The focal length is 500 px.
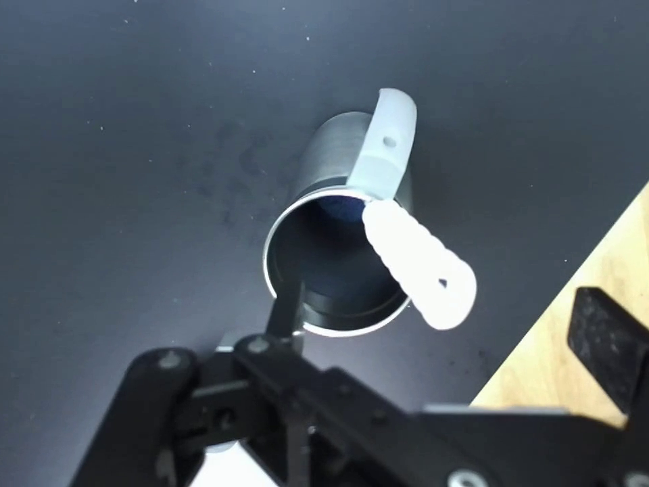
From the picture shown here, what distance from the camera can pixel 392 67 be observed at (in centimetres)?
43.6

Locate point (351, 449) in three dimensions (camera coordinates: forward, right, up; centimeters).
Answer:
(8.1, 0.5, -3.4)

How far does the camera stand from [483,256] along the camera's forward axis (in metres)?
0.50

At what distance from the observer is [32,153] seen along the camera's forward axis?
0.50 metres

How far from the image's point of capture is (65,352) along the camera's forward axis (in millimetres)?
591

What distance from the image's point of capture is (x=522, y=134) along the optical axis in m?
0.45

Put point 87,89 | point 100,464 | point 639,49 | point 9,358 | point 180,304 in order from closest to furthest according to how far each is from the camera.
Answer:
1. point 100,464
2. point 639,49
3. point 87,89
4. point 180,304
5. point 9,358

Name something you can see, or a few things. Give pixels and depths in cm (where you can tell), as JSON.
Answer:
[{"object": "grey handle", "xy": [389, 138], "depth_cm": 25.6}, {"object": "white stick", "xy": [418, 264]}]

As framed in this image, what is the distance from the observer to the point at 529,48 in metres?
0.42

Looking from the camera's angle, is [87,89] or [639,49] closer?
[639,49]

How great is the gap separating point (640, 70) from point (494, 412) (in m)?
0.44

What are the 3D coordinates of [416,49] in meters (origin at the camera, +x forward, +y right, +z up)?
(0.429, 0.080, 0.169)

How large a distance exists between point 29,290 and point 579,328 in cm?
57.6

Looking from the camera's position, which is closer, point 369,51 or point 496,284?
point 369,51

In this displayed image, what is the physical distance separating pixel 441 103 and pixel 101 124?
31.8 centimetres

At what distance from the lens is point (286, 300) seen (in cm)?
14.1

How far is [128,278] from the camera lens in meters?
0.54

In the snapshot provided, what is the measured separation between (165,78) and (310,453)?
0.43 m
